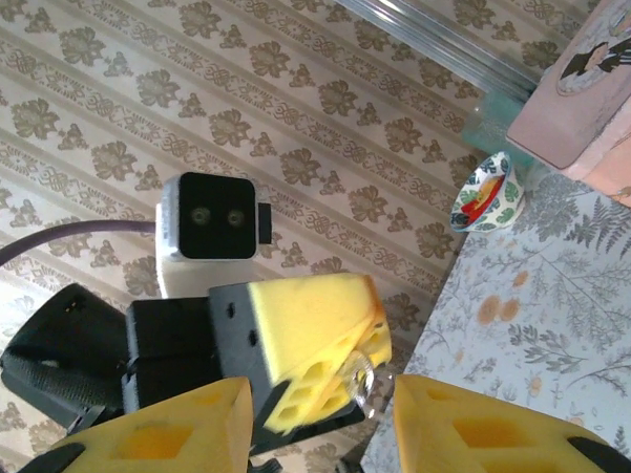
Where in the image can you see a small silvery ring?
(358, 380)

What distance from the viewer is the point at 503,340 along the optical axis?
43.7 cm

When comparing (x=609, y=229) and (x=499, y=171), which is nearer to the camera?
(x=609, y=229)

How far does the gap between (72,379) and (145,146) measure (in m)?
0.543

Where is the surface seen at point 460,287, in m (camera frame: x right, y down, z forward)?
(0.209, 0.074, 0.587)

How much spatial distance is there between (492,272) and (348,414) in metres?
0.416

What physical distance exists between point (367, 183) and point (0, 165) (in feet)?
1.950

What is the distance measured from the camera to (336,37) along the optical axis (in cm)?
73.0

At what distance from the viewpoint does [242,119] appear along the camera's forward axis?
27.57 inches

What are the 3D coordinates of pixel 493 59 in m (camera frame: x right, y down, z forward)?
(0.318, -0.316, 0.726)

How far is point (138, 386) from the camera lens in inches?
5.89

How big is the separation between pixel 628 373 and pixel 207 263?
0.995 feet

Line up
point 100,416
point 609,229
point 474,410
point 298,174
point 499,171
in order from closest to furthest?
point 474,410, point 100,416, point 609,229, point 499,171, point 298,174

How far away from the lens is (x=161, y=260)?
0.639 ft

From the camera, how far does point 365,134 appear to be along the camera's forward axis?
72.7 cm

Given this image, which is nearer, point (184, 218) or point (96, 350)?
point (184, 218)

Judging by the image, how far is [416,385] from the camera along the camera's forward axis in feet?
0.271

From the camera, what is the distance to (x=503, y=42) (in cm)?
69.3
